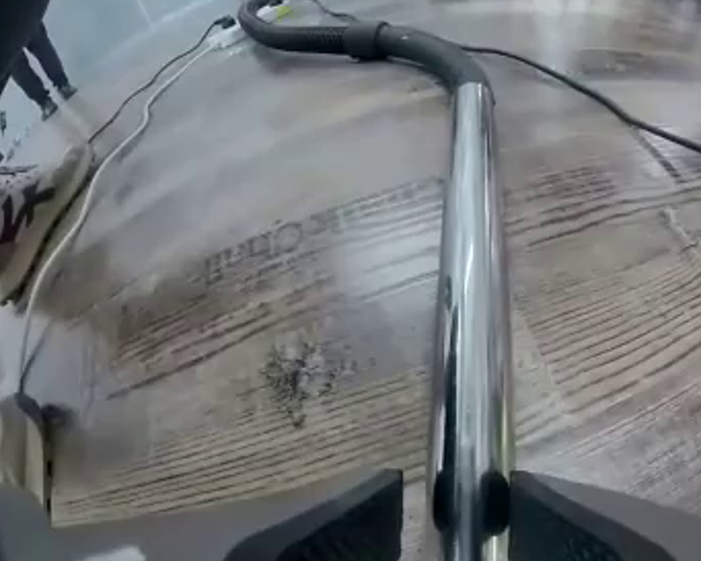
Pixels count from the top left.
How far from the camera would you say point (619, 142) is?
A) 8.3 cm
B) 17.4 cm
B) 17.4 cm
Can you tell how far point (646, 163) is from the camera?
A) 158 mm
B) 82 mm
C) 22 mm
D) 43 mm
A) 158 mm
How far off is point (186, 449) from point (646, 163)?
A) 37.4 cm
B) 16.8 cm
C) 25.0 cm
A) 37.4 cm
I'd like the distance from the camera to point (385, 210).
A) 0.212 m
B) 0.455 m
A) 0.212 m
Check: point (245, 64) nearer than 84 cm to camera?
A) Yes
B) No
A) Yes
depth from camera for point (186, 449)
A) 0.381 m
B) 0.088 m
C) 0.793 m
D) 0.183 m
D) 0.183 m
